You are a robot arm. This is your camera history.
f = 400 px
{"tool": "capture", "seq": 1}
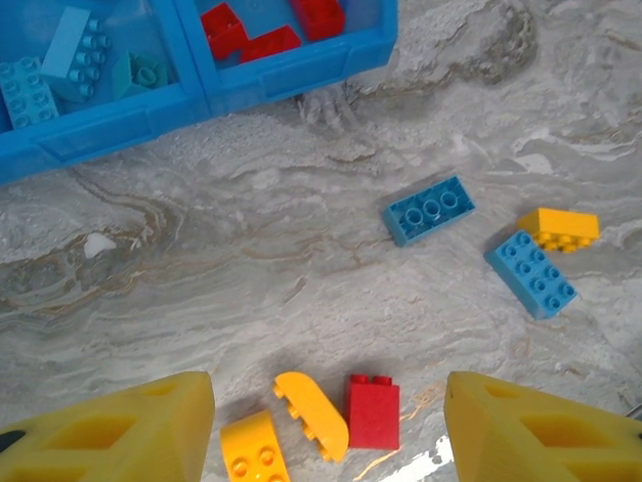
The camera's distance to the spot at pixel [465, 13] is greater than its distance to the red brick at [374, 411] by 14 centimeters.
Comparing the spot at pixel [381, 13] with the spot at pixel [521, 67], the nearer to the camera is the spot at pixel [381, 13].
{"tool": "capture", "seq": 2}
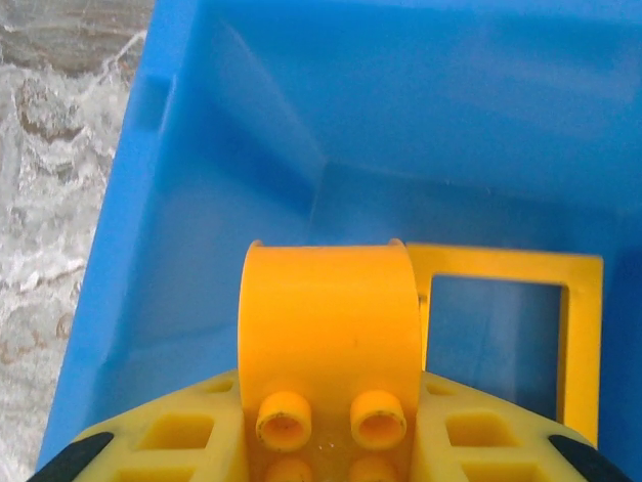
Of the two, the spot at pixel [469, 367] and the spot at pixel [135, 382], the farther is the spot at pixel [469, 367].
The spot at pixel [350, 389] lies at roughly 7 centimeters from the camera.
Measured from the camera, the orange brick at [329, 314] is 7 centimeters away.
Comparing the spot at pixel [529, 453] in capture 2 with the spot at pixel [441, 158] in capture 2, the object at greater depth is the spot at pixel [441, 158] in capture 2.
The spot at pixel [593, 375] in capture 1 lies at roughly 30 centimeters from the camera.
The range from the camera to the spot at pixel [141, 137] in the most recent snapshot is 8 centimeters.
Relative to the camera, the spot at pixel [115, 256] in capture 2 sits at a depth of 8 centimeters.
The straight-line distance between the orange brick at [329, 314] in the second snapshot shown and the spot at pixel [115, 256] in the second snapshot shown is 5 centimeters.
